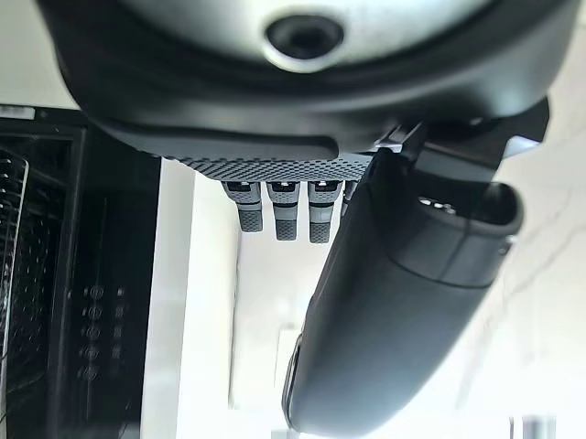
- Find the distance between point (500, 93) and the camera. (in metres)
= 0.050
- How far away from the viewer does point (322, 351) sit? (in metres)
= 0.075
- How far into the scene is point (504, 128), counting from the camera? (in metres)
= 0.055
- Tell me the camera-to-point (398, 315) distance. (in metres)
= 0.063
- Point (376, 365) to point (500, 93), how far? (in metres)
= 0.065
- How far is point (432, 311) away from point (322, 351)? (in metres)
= 0.031
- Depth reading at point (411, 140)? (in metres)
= 0.057
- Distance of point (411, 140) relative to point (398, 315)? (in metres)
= 0.039
